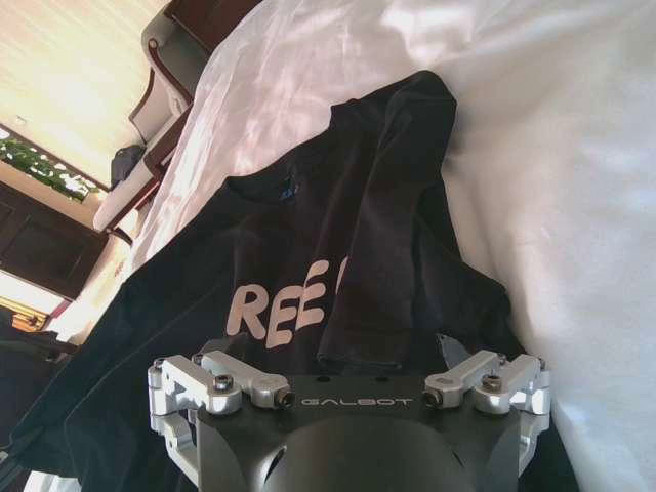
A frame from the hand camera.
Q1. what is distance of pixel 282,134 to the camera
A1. 20.3 inches

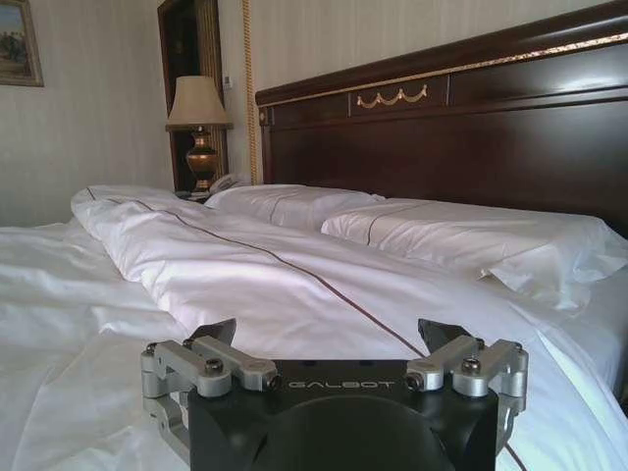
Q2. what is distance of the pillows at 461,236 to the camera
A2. 34.6 inches

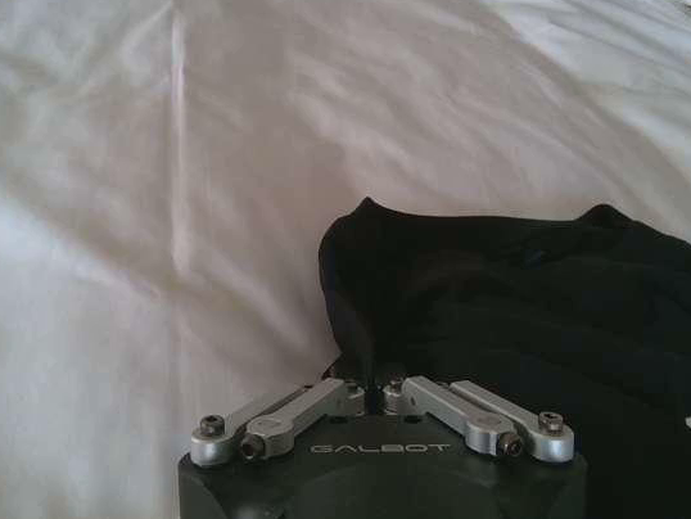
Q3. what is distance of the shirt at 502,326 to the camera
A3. 9.3 inches

